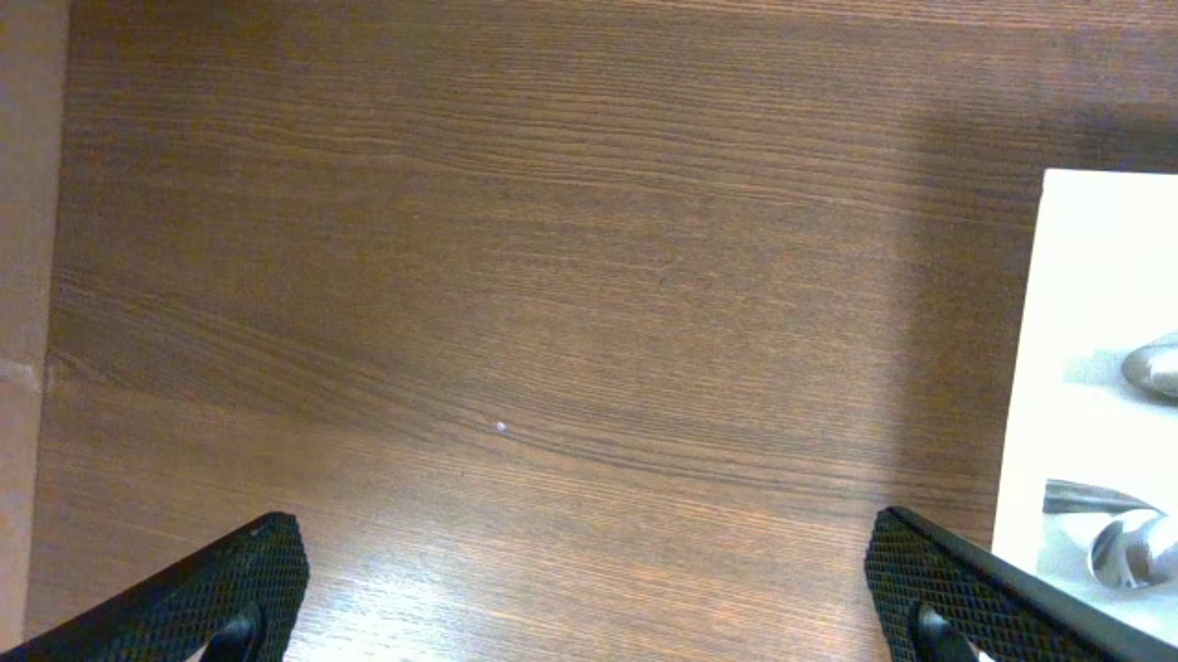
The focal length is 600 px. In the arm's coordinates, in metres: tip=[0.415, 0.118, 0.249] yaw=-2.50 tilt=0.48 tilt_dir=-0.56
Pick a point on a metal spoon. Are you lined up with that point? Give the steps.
Metal spoon: at (1134, 548)
Spot straight below the gripper: (670, 388)
Error right in the image ≈ 0.237 m
Error up in the image ≈ -0.076 m
Image right, in the arm's axes = (cos(yaw), sin(yaw)) = (cos(-2.50), sin(-2.50)) = (-0.801, -0.598)
Image up, in the arm's axes = (-sin(yaw), cos(yaw)) = (0.598, -0.801)
Move = error right × image right + error up × image up = 0.237 × (-0.801, -0.598) + (-0.076) × (0.598, -0.801) = (-0.235, -0.081) m
New position = tip + move = (0.415, 0.118) + (-0.235, -0.081) = (0.180, 0.037) m
Distance to move = √((-0.235)² + (-0.081)²) = 0.249 m
Lined up (within 0.02 m)? 0.249 ≥ 0.02, so no
